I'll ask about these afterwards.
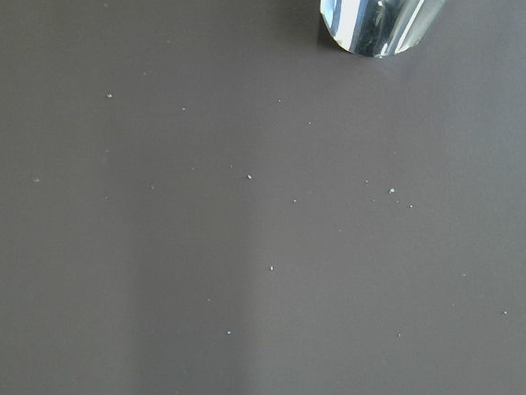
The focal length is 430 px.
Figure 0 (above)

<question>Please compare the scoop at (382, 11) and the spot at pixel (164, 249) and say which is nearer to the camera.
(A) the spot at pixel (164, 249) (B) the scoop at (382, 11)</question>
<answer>(B) the scoop at (382, 11)</answer>
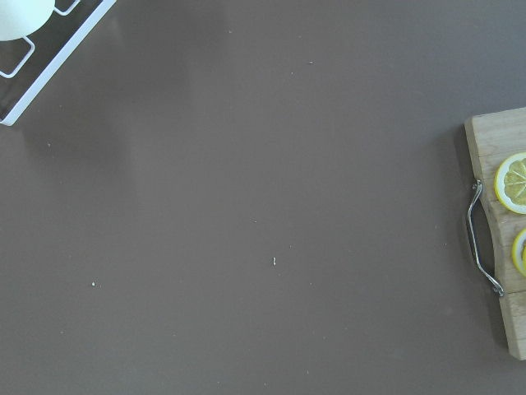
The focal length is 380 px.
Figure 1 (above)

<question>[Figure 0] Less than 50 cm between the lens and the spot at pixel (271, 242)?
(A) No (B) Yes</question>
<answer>(B) Yes</answer>
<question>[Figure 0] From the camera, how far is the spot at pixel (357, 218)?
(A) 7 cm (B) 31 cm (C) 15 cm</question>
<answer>(B) 31 cm</answer>
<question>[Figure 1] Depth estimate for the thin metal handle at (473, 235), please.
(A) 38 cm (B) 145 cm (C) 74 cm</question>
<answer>(A) 38 cm</answer>
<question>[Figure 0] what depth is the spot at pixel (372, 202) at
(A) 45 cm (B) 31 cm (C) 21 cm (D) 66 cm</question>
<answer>(B) 31 cm</answer>
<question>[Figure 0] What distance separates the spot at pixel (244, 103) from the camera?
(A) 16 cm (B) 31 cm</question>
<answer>(B) 31 cm</answer>
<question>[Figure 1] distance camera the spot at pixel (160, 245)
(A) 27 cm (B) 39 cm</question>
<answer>(B) 39 cm</answer>
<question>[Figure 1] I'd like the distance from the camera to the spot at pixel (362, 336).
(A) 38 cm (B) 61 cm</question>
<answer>(A) 38 cm</answer>
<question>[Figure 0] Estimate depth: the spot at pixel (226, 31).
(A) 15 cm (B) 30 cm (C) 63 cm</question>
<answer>(B) 30 cm</answer>
